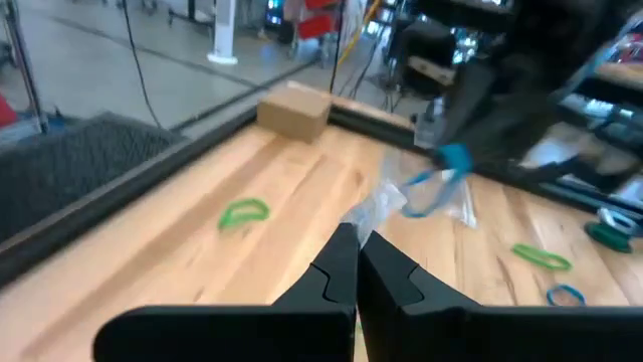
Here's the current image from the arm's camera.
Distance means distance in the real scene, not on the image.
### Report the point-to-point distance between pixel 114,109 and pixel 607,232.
231.9 centimetres

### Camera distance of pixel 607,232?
49.7 centimetres

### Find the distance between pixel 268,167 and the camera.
47.5 centimetres

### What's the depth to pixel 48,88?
200.1 centimetres

